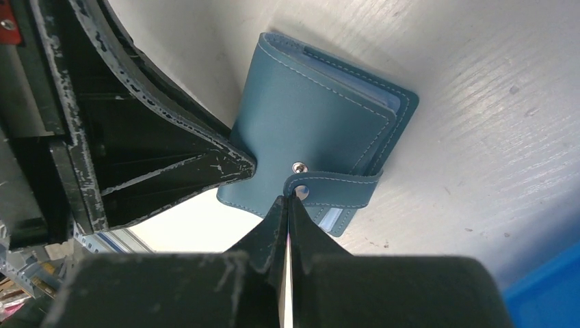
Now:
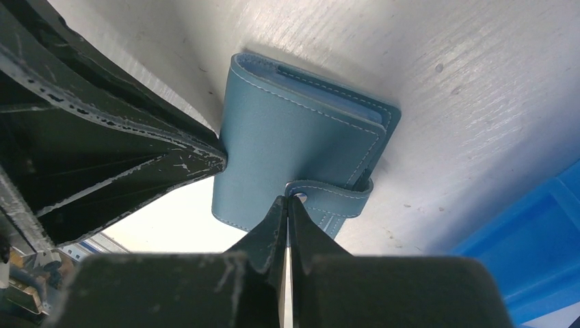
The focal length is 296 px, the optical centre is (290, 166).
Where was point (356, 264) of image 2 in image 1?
on the gripper
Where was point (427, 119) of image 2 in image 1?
[497, 140]
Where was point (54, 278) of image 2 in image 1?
hidden
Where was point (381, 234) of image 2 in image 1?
hidden
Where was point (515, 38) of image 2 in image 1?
out of view
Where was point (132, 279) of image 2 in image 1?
on the gripper
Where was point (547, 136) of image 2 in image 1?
out of view
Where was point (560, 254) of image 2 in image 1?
out of view
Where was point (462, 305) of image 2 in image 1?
on the gripper
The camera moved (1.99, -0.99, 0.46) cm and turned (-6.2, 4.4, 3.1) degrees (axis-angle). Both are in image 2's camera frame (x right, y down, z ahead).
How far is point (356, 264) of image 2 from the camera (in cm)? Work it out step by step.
Match in image 1: it moves with the camera, so can't triangulate
Estimated depth ≈ 3.3 cm
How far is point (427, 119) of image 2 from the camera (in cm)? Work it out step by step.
Match in image 1: (497, 140)
Lens distortion: small
With the camera's turn undone = (497, 140) rotated by (6.2, -4.4, -3.1) degrees = (465, 99)
Shift in x = 465 − 427 = 38 px
Pixels from centre = 465 − 290 = 175 px
Depth = (focal length × move right − pixels from centre × move ahead) / shift = (296 × 1.99 − 175 × 0.46) / 38 = (589.04 − 80.5) / 38 = 508.54 / 38 = 13.4 cm
